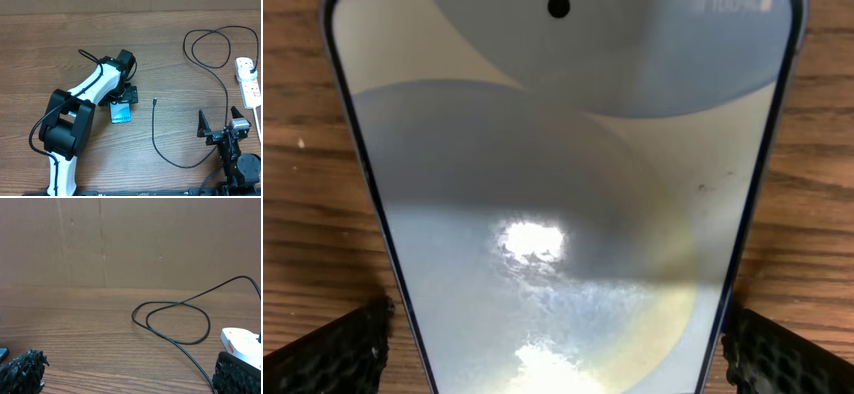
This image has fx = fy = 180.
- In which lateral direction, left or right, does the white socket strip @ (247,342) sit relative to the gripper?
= right
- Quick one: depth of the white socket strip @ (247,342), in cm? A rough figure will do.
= 29
